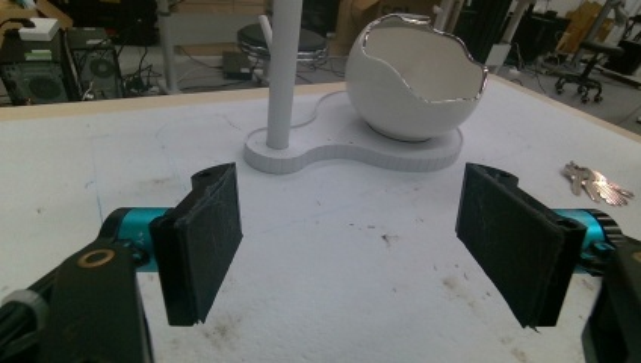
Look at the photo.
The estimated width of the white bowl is 4.8 inches.
